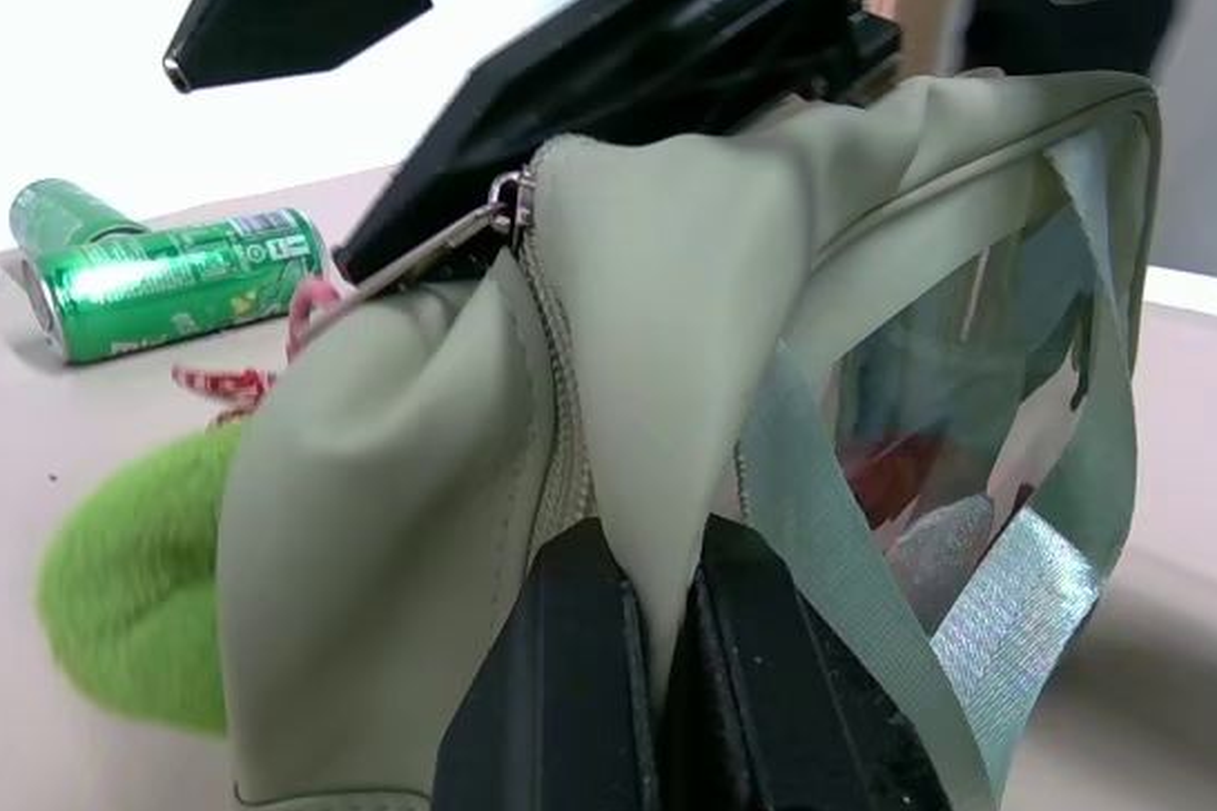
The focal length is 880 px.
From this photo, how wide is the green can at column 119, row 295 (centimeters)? 5.4
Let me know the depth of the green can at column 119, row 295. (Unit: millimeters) 413
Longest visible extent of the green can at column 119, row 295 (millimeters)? 142
